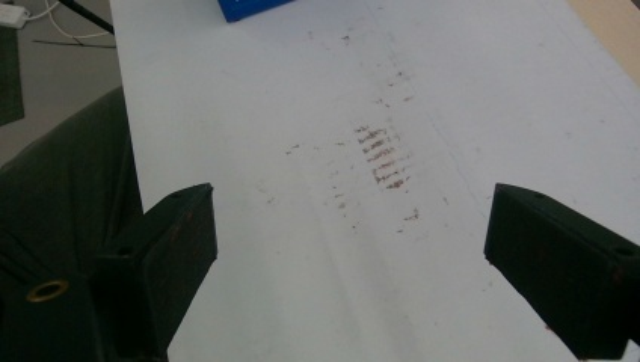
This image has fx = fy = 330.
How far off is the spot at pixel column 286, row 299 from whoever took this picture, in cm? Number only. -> 28.4
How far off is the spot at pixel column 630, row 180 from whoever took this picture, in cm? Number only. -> 29.6
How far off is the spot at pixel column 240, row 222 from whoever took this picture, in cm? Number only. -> 31.0
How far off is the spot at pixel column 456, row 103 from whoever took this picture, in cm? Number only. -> 33.4
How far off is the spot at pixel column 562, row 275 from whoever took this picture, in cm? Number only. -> 7.1
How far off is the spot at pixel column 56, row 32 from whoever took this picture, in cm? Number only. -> 131.7
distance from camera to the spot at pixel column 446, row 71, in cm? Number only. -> 34.7
